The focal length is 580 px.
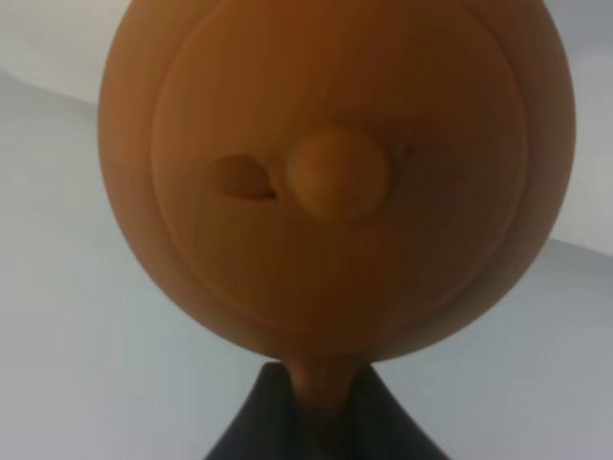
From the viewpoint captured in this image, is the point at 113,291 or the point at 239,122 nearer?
the point at 239,122

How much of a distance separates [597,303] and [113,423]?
0.344 m

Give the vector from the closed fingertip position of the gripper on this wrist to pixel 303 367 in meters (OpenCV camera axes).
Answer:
(-0.005, -0.007, -0.022)

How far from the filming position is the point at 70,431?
43.1 cm

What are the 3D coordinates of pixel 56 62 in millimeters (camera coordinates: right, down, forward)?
(-162, -109, 372)

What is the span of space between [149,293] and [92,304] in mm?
42

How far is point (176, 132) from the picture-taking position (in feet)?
0.298

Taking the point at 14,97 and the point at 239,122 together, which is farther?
the point at 14,97

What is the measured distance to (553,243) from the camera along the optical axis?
0.363 metres

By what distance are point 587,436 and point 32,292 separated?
39.6 cm

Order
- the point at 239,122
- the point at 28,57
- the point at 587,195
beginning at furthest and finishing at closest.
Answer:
the point at 28,57, the point at 587,195, the point at 239,122

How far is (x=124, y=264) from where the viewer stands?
16.48 inches

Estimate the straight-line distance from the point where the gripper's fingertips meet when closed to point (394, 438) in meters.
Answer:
0.037

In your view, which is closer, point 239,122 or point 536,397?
point 239,122

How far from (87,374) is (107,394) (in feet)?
0.068

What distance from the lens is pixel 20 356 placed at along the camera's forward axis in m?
0.429

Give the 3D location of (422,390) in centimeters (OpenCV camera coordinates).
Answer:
(7.7, 10.9, 40.7)

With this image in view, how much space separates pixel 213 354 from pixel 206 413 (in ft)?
0.143

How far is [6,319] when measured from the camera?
1.401ft

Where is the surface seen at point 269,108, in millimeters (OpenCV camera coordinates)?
(-6, -19, 87)

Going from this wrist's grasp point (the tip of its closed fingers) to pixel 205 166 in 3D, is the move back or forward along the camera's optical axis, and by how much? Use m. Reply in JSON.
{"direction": "back", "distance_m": 0.033}

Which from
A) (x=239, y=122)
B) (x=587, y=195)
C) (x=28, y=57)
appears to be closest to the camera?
(x=239, y=122)

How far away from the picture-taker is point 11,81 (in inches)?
16.14

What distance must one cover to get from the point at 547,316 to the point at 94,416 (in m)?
0.326

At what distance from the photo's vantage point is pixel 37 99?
41.1 centimetres

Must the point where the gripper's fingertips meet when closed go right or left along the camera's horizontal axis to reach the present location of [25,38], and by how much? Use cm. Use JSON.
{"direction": "left", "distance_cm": 17.5}

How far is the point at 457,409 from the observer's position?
40.4cm
